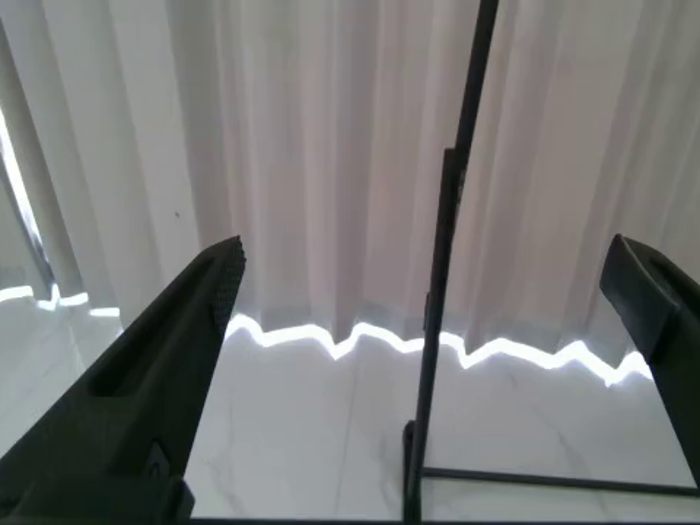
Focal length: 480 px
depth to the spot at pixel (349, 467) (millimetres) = 1031
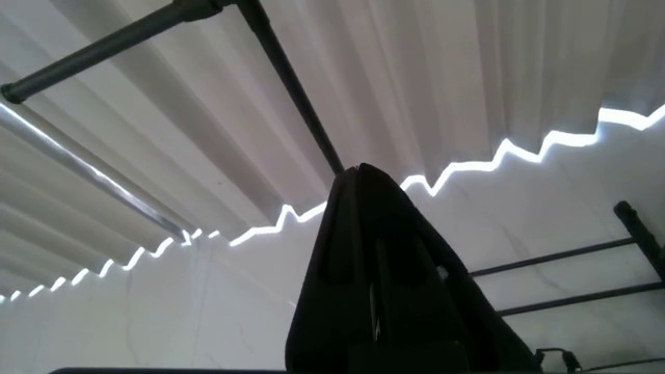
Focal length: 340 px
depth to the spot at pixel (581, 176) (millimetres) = 1207
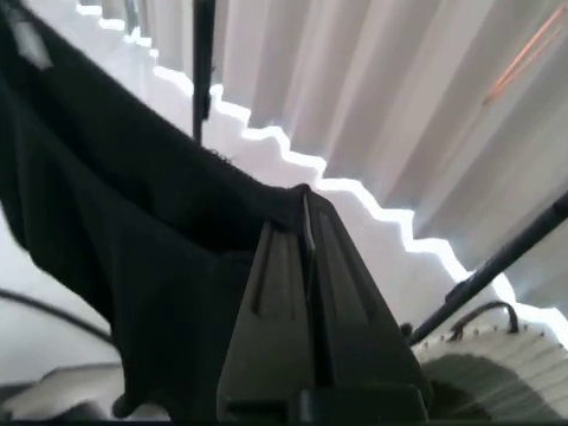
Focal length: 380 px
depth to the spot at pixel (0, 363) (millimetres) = 914
